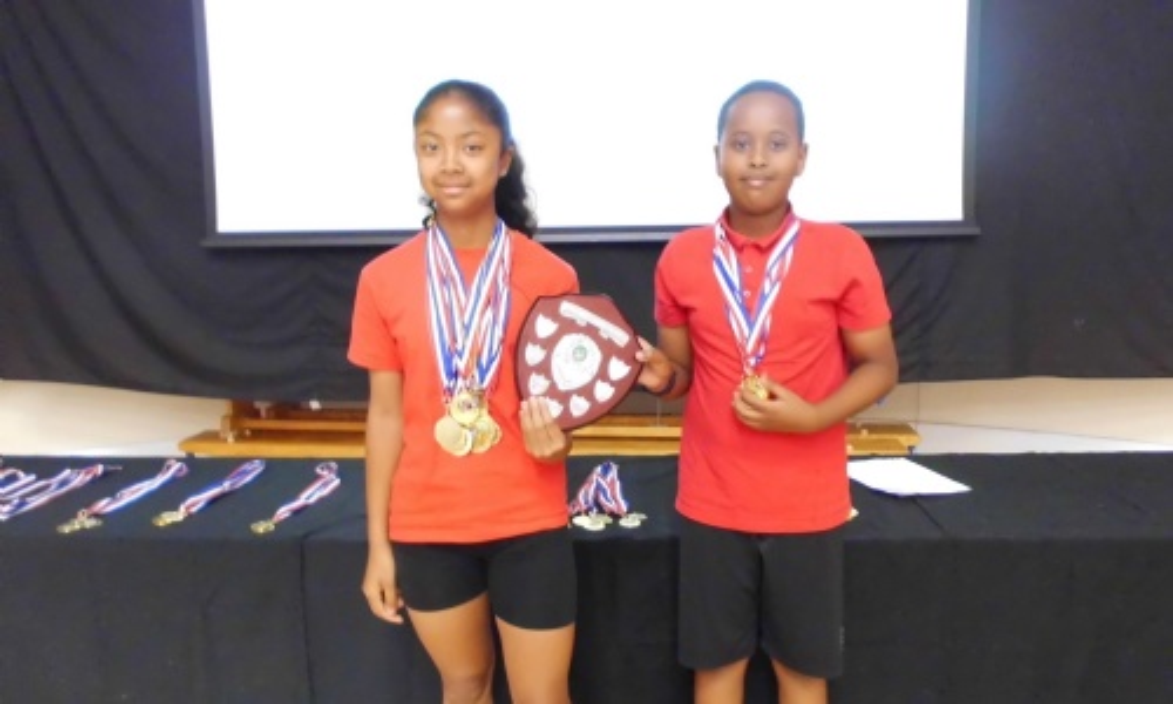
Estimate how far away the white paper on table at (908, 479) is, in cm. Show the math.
Endpoints: (847, 463), (970, 490)
Actual size: about 33.1 cm
Apparent size = sqrt((970 - 847)^2 + (490 - 463)^2) = 126 px
Focal length: about 820 px
Distance from the camera = focal length * actual size / apparent size = 820 * 33.1 / 126 = 215.4 cm
